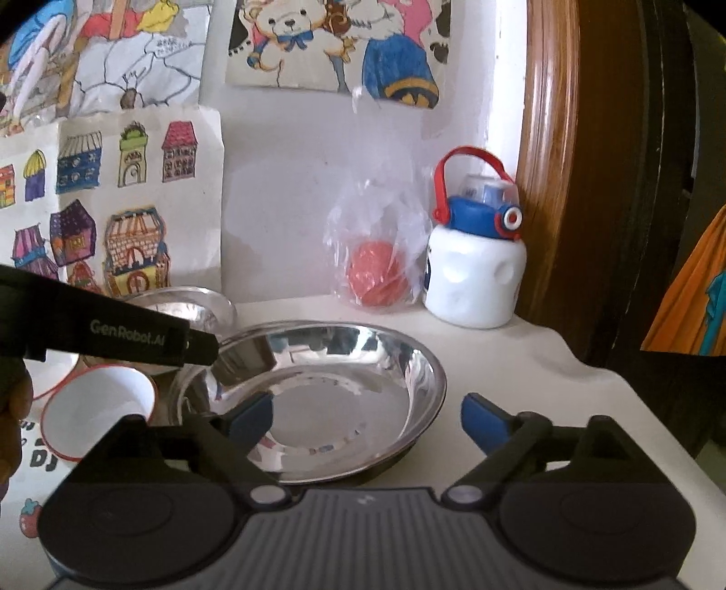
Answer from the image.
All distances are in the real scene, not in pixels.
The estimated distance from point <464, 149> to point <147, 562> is 16.9 in.
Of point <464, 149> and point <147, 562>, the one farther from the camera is point <464, 149>.
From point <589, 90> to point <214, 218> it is 20.1 in.
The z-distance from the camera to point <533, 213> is 14.5 in.
